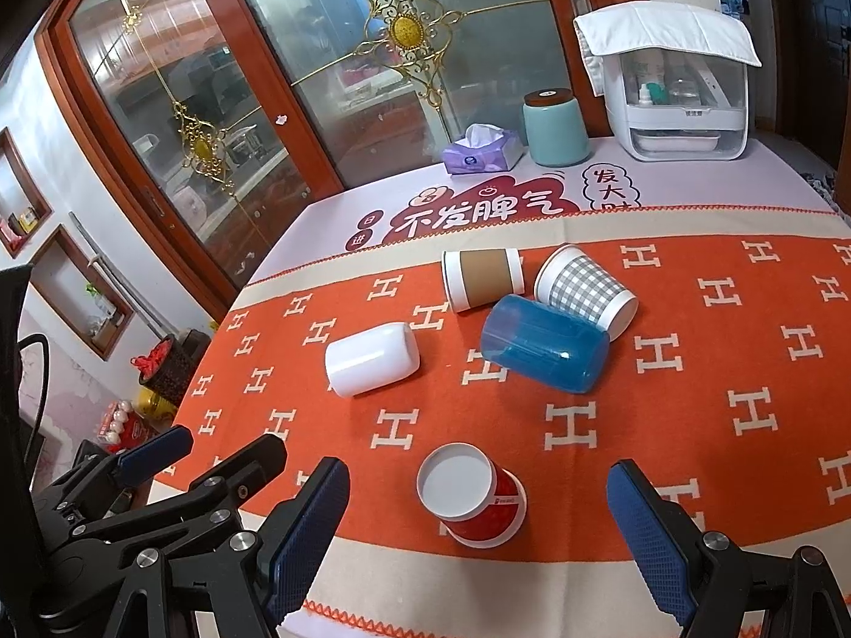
<question>From the camera's view, which side of the blue cup at [551, 346] should you push, right or left, to slide it toward the white cup at [375, 357]?</question>
<answer>right</answer>
<question>Someone told to hand over the left one of the blue cup at [551, 346] and the white cup at [375, 357], as seen in this photo, gives the blue cup at [551, 346]. Was that wrong?</question>
<answer>yes</answer>
<question>Would it be correct to say the white cup at [375, 357] sits farther from the lens than the red paper cup at [480, 500]?</question>
<answer>yes</answer>
